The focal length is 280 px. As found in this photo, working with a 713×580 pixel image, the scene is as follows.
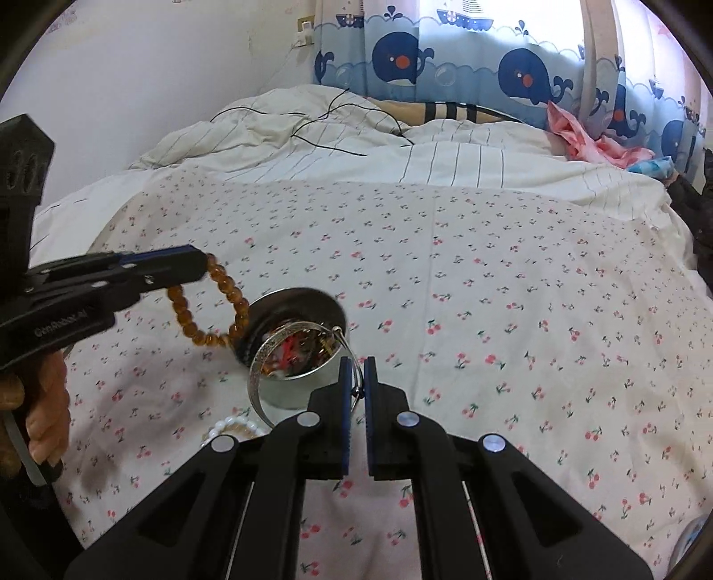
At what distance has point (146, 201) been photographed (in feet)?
1.252

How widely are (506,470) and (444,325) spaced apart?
198 mm

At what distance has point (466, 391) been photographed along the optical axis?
198 mm

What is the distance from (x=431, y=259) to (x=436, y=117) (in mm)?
750

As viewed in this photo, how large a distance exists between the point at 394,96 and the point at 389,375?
1027 mm

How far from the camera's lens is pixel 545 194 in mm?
448

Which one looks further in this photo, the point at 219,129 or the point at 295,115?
the point at 295,115

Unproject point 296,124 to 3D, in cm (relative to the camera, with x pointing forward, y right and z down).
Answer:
(71.5, -19.1, -54.6)

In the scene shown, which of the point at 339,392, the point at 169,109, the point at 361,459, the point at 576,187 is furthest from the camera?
the point at 169,109

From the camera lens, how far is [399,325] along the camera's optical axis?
0.256 m

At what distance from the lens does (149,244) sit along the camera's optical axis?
1.298 feet

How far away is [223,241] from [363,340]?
27.8 centimetres

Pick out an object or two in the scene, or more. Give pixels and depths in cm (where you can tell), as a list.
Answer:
- round metal tin [285,397]: 19.7 cm
- thin silver bangle [255,379]

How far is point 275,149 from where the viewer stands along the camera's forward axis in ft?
2.368

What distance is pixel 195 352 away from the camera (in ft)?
0.820

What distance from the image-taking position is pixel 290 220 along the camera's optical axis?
15.63 inches

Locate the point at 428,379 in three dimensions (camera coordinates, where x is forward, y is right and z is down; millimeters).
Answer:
(210, 57, 64)

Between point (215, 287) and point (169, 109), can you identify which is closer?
point (215, 287)
